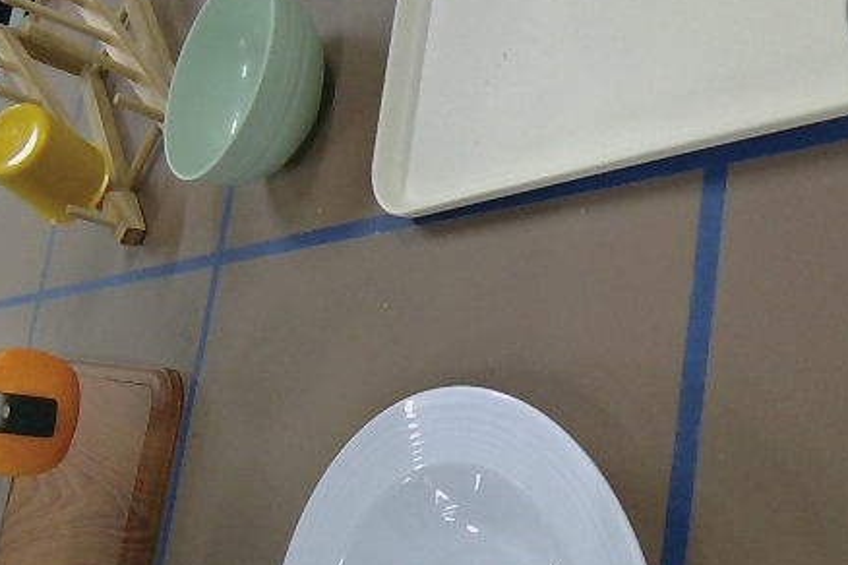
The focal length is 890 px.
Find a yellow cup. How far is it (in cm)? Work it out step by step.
Location: (31, 151)
Edges: (19, 194), (71, 128)
Span in pixels = √((71 - 19)² + (194 - 128)²) = 84 px
Actual span ≈ 6.6 cm
Distance = focal length · actual span / span in pixels = 890 · 6.6 / 84 = 69.9 cm
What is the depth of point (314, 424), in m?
0.49
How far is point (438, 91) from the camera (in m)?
0.46
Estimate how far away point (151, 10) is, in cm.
82.0
